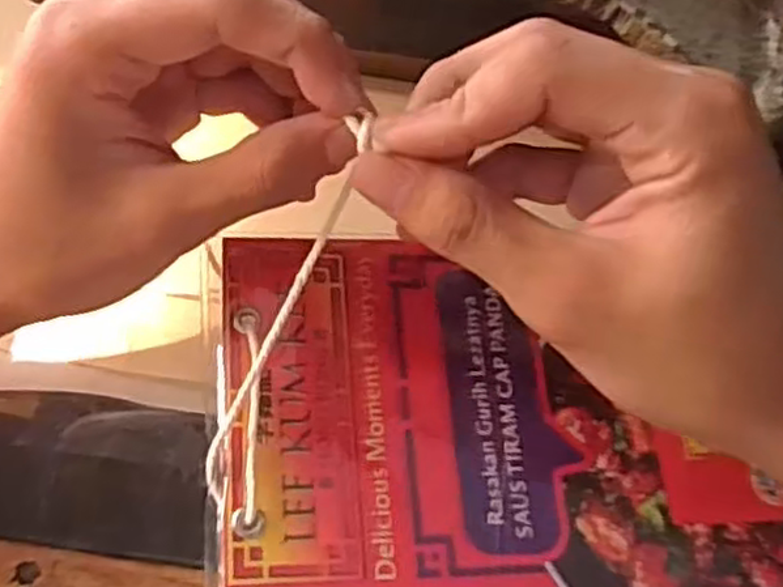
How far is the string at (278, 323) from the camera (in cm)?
22.6
